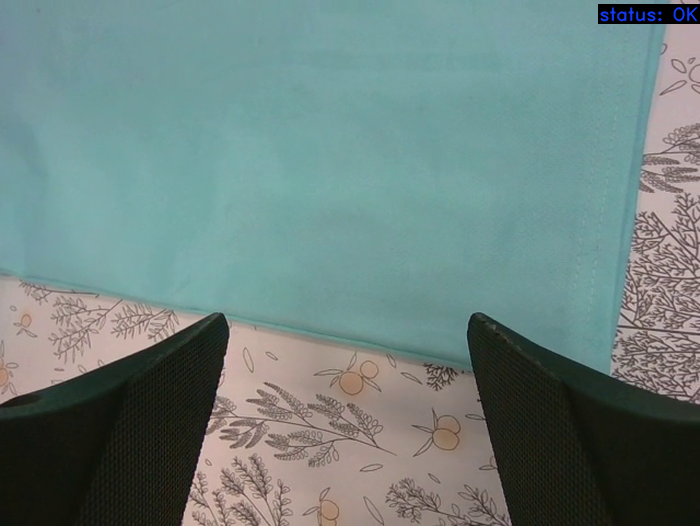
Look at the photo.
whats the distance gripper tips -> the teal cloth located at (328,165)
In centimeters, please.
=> 9.2 centimeters
